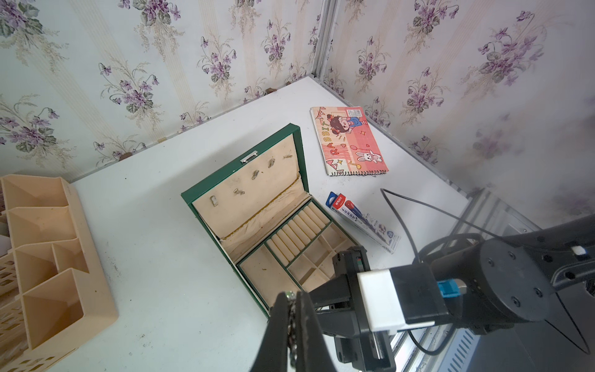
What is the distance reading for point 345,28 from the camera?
2.464 ft

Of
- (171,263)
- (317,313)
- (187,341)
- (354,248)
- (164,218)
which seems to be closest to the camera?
(317,313)

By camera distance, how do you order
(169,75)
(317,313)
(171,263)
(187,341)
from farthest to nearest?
(169,75) → (171,263) → (187,341) → (317,313)

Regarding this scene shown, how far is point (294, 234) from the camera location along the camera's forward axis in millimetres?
452

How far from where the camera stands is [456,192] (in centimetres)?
64.1

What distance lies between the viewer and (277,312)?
0.08m

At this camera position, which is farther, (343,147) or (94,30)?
(343,147)

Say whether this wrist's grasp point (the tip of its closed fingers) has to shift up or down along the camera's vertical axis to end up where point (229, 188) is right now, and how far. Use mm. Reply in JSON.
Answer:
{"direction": "up", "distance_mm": 42}

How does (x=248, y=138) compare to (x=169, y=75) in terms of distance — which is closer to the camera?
(x=169, y=75)

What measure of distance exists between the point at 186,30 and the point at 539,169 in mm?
965

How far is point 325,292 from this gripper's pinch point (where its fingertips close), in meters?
0.12

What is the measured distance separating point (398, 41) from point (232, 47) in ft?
1.68

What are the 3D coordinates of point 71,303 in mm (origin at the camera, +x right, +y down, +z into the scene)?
(-403, 203, 378)

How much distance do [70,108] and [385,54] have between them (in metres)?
0.86

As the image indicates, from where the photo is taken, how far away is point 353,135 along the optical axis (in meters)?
0.70

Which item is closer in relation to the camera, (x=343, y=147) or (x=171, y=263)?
(x=171, y=263)

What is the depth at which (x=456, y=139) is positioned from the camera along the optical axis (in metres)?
0.66

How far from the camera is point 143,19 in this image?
17.24 inches

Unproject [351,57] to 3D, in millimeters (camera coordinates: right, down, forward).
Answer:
(219, -446, 787)

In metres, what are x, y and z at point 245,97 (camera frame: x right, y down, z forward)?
(-0.172, -0.288, 0.748)

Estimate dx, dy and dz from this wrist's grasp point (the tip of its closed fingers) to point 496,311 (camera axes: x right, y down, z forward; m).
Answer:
(0.160, 0.044, 0.069)

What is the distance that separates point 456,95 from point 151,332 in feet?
3.01

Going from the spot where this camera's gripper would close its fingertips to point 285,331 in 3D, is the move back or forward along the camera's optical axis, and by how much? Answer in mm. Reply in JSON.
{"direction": "back", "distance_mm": 25}

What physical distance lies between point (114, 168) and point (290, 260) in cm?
50.1

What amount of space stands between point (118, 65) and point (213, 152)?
26.5cm

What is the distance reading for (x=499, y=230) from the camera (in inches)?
22.97

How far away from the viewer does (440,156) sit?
28.49 inches
